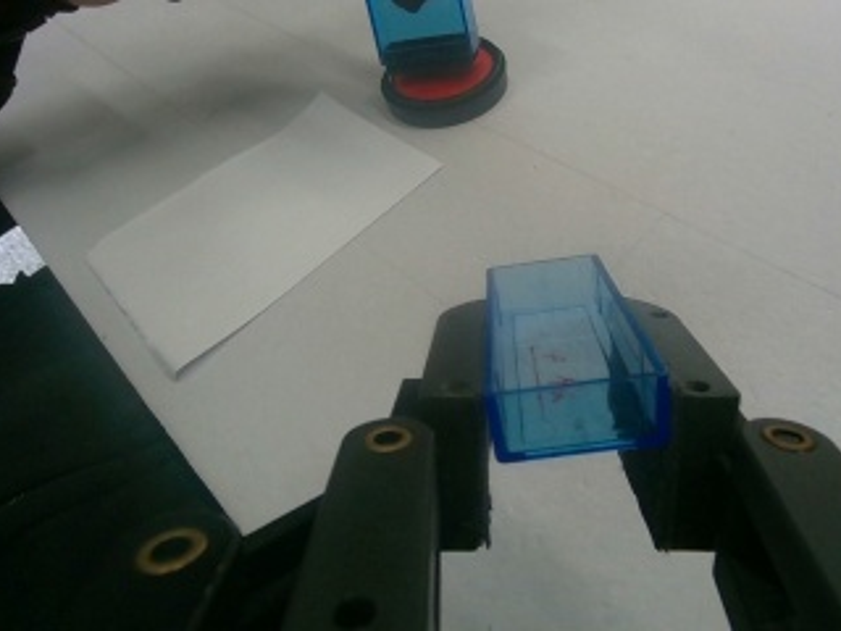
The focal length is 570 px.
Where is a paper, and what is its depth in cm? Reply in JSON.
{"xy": [208, 256], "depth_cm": 26.8}
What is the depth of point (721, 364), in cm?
19.7
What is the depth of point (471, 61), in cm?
29.7
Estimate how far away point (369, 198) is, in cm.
27.4
